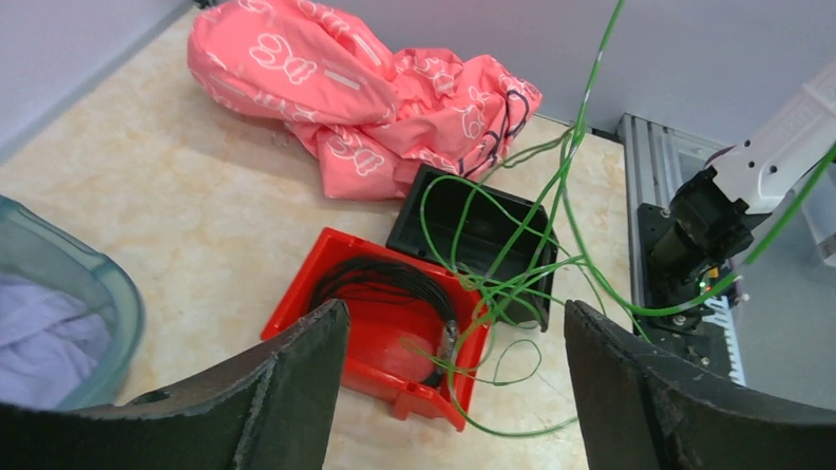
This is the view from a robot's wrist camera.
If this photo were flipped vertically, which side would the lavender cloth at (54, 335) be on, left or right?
left

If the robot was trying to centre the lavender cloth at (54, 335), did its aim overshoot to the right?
yes

